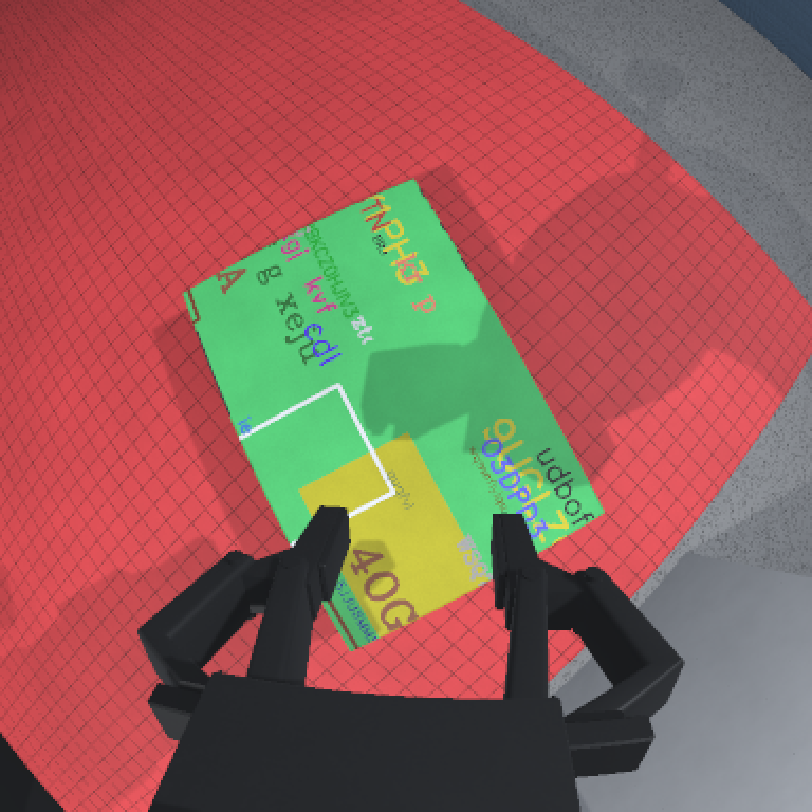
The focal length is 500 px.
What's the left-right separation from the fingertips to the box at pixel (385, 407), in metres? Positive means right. -0.018
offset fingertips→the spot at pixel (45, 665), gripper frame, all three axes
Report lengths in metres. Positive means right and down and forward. [-0.242, 0.134, 0.015]
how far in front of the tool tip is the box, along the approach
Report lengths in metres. 0.065
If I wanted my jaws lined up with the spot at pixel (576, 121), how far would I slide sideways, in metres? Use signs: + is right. 0.086
